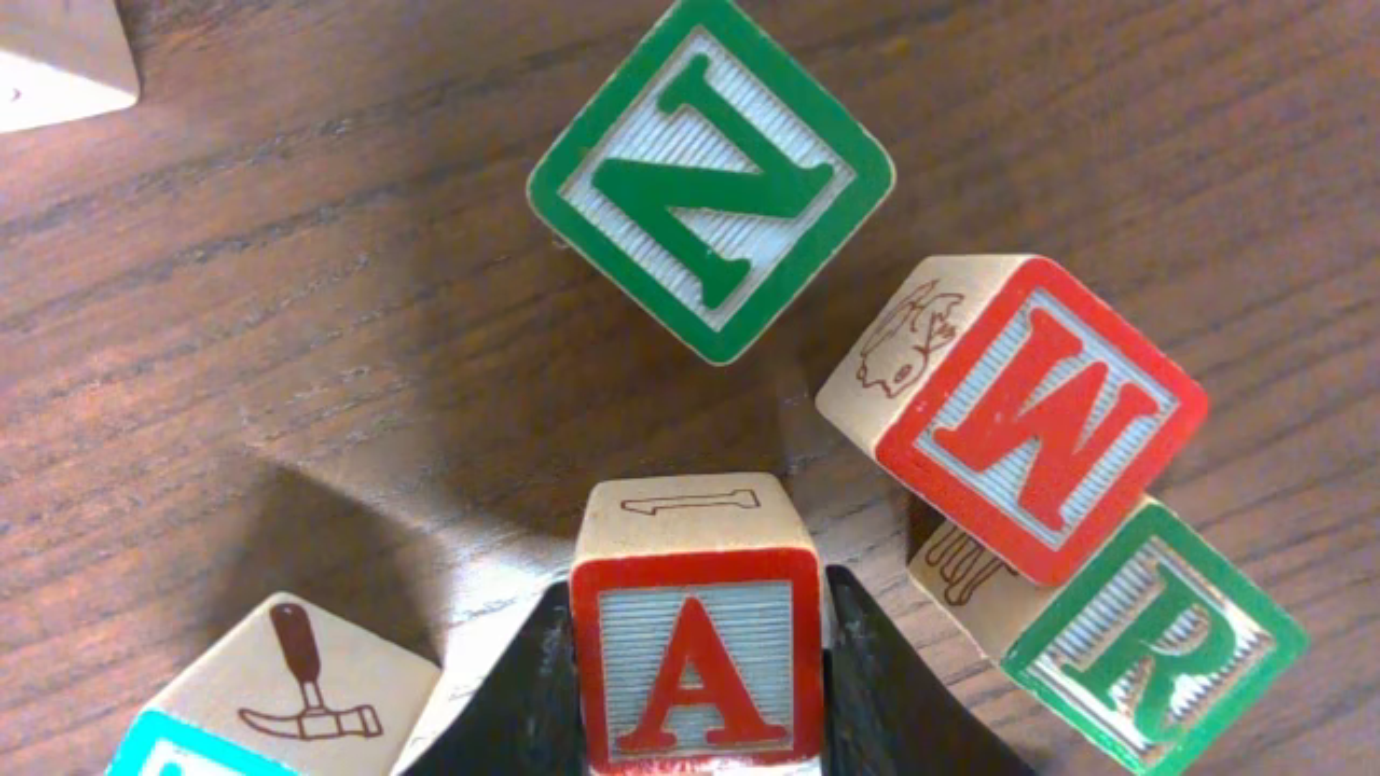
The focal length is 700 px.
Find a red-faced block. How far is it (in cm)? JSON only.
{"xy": [697, 561], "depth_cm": 8.2}
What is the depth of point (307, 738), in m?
0.088
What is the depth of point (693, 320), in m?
0.076
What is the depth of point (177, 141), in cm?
9.9
